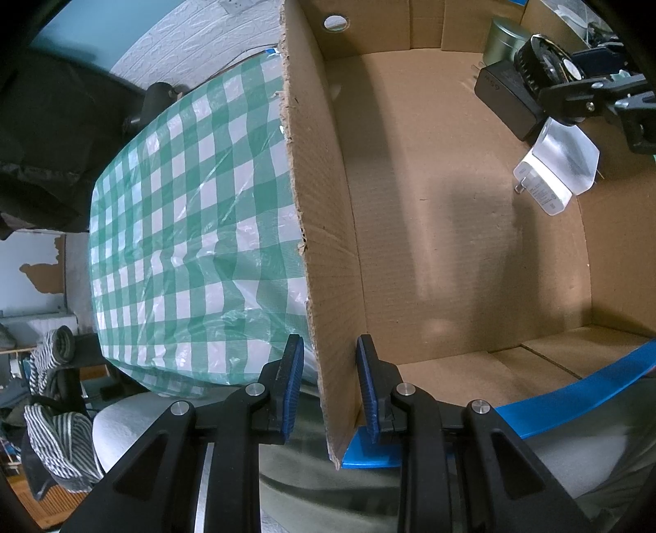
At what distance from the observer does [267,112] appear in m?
0.243

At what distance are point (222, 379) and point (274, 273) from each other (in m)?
0.140

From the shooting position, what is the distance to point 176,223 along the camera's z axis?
30.1cm

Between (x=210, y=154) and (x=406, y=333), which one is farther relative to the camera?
(x=210, y=154)

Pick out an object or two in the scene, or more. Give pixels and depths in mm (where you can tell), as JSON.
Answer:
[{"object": "white charger", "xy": [554, 172]}, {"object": "checked bench", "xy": [185, 213], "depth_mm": 295}]

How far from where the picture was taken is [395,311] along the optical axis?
18.1 centimetres

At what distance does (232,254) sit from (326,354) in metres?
0.215

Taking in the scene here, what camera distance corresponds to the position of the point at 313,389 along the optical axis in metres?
0.189

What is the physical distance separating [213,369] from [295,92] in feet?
0.923

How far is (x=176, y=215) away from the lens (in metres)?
0.302

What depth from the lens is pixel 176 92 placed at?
2.212ft

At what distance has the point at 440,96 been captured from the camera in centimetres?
16.9

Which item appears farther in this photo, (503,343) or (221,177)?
(221,177)

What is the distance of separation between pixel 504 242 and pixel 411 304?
0.300 ft

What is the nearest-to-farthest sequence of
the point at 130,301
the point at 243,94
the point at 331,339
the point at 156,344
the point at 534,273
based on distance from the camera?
the point at 331,339 → the point at 534,273 → the point at 243,94 → the point at 156,344 → the point at 130,301

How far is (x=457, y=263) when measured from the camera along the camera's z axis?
0.560 feet

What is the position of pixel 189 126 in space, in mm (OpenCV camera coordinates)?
(-205, -222, 285)

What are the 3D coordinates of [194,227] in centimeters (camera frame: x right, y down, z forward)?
(-17.0, -6.2, 28.8)
